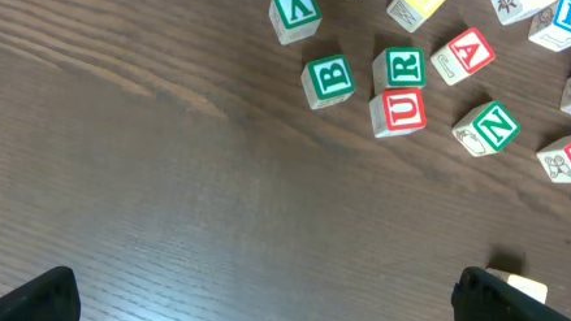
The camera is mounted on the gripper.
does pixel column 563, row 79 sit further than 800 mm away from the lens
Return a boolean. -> false
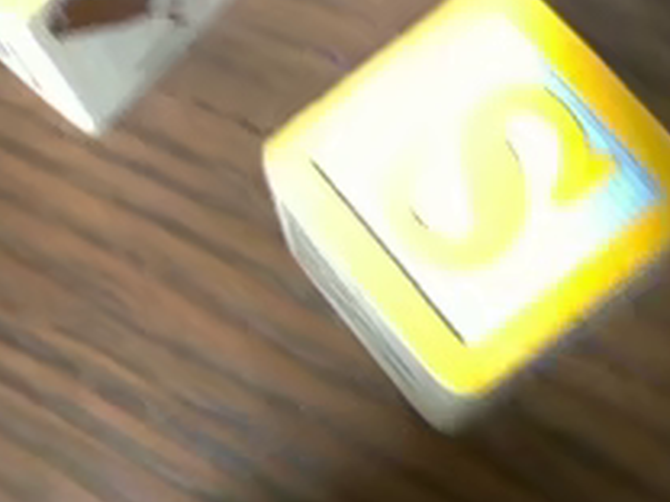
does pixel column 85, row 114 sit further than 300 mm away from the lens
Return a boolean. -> false
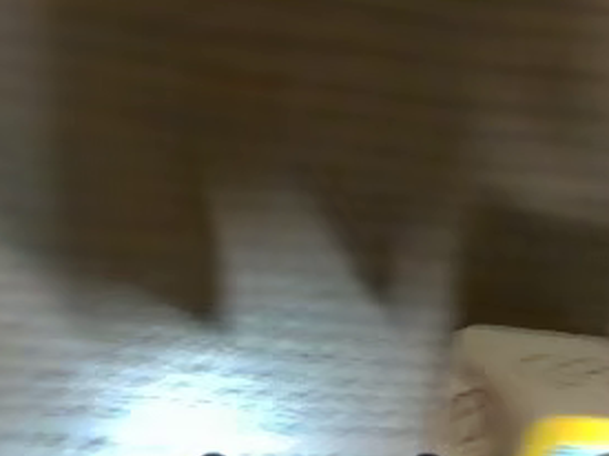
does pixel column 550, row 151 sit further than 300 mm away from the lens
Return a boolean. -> false
